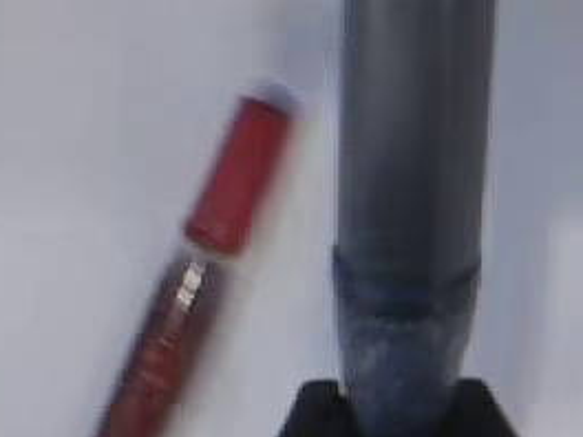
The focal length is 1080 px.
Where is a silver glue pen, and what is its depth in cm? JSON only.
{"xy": [414, 173], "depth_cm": 8.9}
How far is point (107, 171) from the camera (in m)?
0.250
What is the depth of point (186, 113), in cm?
24.5
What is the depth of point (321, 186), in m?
0.239
